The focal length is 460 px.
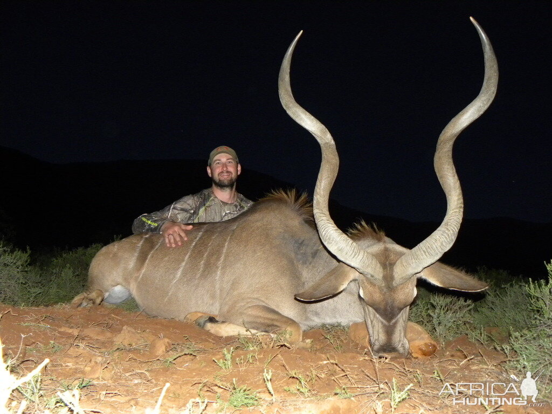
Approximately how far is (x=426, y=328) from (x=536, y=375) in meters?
1.49

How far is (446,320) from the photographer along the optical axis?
12.4ft

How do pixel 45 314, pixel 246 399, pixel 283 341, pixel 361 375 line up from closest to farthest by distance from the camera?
pixel 246 399 < pixel 361 375 < pixel 283 341 < pixel 45 314

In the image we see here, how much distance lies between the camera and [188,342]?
10.1 feet

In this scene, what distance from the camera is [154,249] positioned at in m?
4.85

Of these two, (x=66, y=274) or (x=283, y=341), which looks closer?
(x=283, y=341)

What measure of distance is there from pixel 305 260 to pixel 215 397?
1991mm

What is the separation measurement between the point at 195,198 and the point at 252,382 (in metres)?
3.64

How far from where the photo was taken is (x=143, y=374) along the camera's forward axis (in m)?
2.32

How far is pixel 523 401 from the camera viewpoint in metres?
2.23

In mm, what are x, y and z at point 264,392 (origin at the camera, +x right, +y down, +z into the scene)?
(-50, 830, 2082)

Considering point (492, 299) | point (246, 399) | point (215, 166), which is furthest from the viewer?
point (215, 166)

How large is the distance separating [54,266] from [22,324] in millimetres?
4808

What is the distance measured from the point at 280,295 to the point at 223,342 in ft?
2.08

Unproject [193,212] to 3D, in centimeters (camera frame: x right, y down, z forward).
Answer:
(-98, 6, 552)

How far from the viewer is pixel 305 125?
3.37 metres

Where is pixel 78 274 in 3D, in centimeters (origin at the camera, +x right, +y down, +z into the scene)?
(-287, 98, 675)

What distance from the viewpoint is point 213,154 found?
5844 mm

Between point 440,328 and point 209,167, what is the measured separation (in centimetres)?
344

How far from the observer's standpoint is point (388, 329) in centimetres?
295

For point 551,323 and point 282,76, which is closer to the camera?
point 551,323

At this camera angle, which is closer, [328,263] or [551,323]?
[551,323]

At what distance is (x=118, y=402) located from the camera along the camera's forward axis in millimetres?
1959
